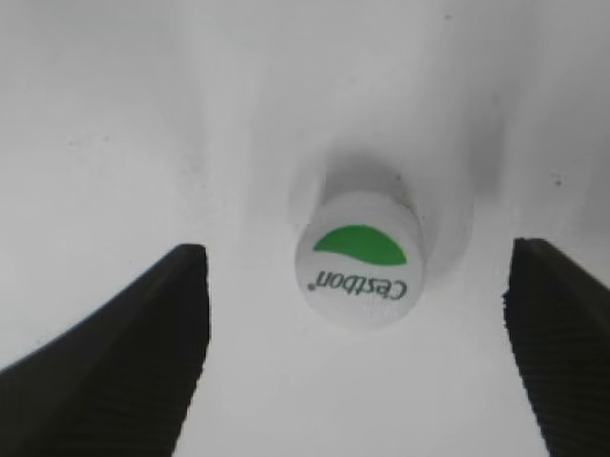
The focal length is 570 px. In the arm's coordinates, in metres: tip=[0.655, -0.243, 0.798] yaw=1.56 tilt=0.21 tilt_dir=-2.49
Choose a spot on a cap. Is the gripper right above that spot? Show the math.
Cap: pixel (362, 260)
Where the gripper would land: (363, 270)
Error right in the image ≈ 0.000 m
Error up in the image ≈ 0.002 m
Image right, in the arm's axes = (cos(yaw), sin(yaw)) = (cos(1.56), sin(1.56)) = (0.011, 1.000)
Image up, in the arm's axes = (-sin(yaw), cos(yaw)) = (-1.000, 0.011)
Move = error right × image right + error up × image up = 0.000 × (0.011, 1.000) + 0.002 × (-1.000, 0.011) = (-0.002, 0.000) m
New position = tip + move = (0.655, -0.243) + (-0.002, 0.000) = (0.653, -0.243) m
Length of the move = √((-0.002)² + 0.000²) = 0.002 m
Lined up (within 0.02 m)? 0.002 < 0.02, so yes
